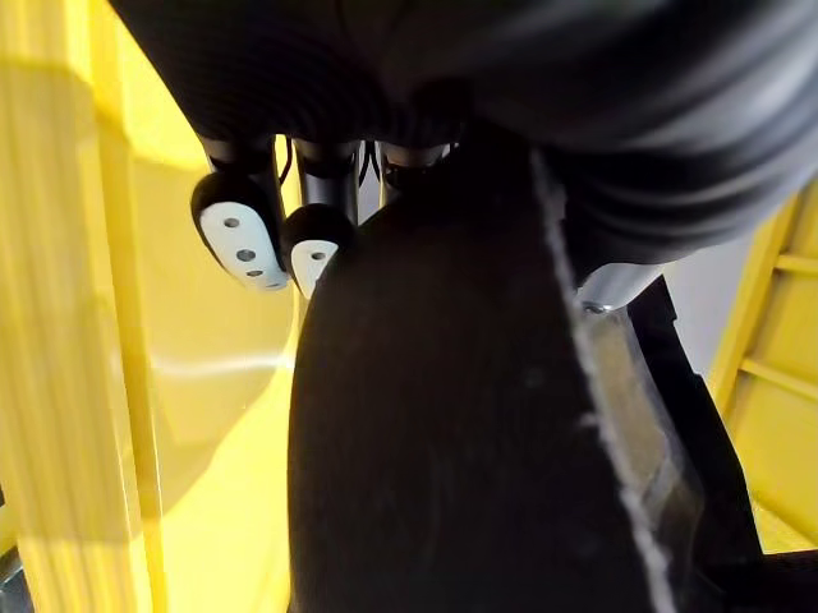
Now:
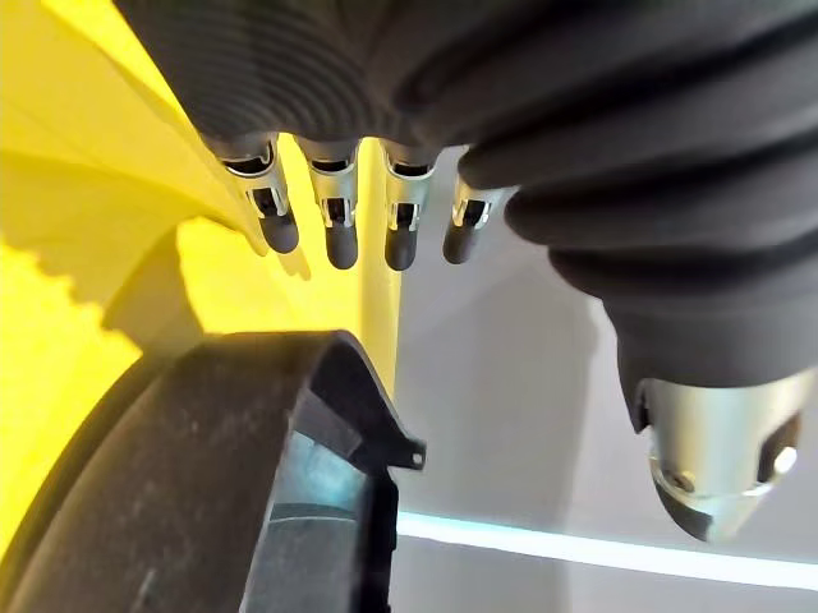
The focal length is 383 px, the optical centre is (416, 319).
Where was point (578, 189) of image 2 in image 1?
on the gripper
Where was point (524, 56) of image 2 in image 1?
on the gripper
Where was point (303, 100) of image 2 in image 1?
on the gripper
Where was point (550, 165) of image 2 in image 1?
on the gripper
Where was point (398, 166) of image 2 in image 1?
on the gripper
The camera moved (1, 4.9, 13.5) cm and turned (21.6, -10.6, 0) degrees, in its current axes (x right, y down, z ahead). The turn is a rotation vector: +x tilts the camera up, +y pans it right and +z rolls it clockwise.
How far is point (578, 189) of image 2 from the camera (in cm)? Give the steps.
Same point in image 1: it moves with the camera, so can't triangulate
Depth by eye ≈ 6.1 cm
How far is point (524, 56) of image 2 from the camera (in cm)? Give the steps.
Same point in image 1: it moves with the camera, so can't triangulate
Depth by eye ≈ 4.4 cm
